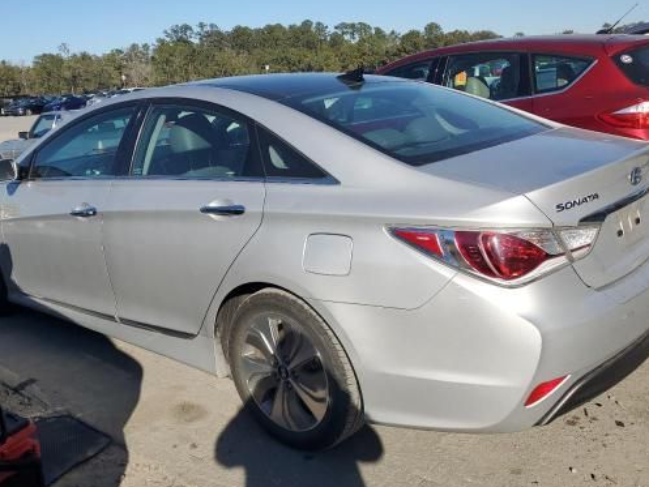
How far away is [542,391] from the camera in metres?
2.41

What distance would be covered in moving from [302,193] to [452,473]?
1.32 m

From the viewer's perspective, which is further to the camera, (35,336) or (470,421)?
(35,336)

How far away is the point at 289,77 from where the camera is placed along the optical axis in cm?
375

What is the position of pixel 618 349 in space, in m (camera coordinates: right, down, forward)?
(1.08, 0.39, 2.58)

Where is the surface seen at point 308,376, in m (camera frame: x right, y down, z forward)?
(-0.07, 0.56, 2.92)

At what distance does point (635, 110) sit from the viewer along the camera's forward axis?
201 inches

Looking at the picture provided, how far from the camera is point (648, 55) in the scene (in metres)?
5.49

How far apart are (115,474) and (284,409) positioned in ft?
2.62

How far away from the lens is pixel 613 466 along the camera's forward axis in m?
2.87

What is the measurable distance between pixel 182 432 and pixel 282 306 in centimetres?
99

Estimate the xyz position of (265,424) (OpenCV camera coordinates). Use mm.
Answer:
(-273, 840, 3173)

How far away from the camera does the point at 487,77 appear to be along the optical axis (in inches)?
253

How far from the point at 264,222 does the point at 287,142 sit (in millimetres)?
372

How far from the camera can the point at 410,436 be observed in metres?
3.20

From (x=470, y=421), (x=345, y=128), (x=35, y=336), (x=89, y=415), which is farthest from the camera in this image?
(x=35, y=336)

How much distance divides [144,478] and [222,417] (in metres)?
0.58

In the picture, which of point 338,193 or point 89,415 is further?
point 89,415

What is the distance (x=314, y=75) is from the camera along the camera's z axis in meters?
3.86

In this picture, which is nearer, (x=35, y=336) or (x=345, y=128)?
(x=345, y=128)

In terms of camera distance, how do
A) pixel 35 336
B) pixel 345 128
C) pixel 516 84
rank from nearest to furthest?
pixel 345 128 → pixel 35 336 → pixel 516 84

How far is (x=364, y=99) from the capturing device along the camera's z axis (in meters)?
3.39

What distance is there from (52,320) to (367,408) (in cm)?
312
